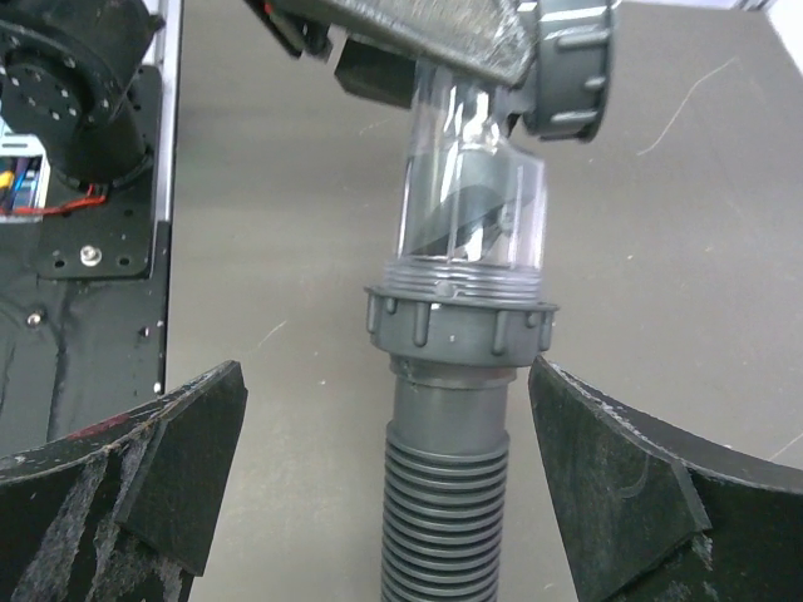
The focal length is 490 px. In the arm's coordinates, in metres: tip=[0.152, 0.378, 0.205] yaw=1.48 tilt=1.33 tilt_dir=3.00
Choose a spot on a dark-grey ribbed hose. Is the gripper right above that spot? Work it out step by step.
Dark-grey ribbed hose: pixel (447, 438)
Spot straight below the gripper: (335, 463)
Offset right in the image ≈ 0.021 m
Offset up in the image ≈ -0.017 m (measured parallel to the ground, though from here the point appears above the landing spot)
Image right, in the arm's axes = (cos(yaw), sin(yaw)) = (cos(1.48), sin(1.48)) = (0.091, 0.996)
Image up, in the arm's axes = (-sin(yaw), cos(yaw)) = (-0.996, 0.091)
Move = offset right × image right + offset up × image up = 0.021 × (0.091, 0.996) + (-0.017) × (-0.996, 0.091) = (0.019, 0.019) m
Target = tip + move = (0.152, 0.378) + (0.019, 0.019) = (0.171, 0.397) m
Length of the move = √(0.019² + 0.019²) = 0.027 m
Lined up (within 0.02 m)? 0.027 ≥ 0.02, so no
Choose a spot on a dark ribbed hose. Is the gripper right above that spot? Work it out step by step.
Dark ribbed hose: pixel (444, 501)
Spot straight below the gripper: (335, 463)
Offset right in the image ≈ 0.021 m
Offset up in the image ≈ -0.035 m
Image right, in the arm's axes = (cos(yaw), sin(yaw)) = (cos(1.48), sin(1.48)) = (0.091, 0.996)
Image up, in the arm's axes = (-sin(yaw), cos(yaw)) = (-0.996, 0.091)
Move = offset right × image right + offset up × image up = 0.021 × (0.091, 0.996) + (-0.035) × (-0.996, 0.091) = (0.037, 0.018) m
Target = tip + move = (0.152, 0.378) + (0.037, 0.018) = (0.189, 0.396) m
Length of the move = √(0.037² + 0.018²) = 0.041 m
Lined up (within 0.02 m)? 0.041 ≥ 0.02, so no
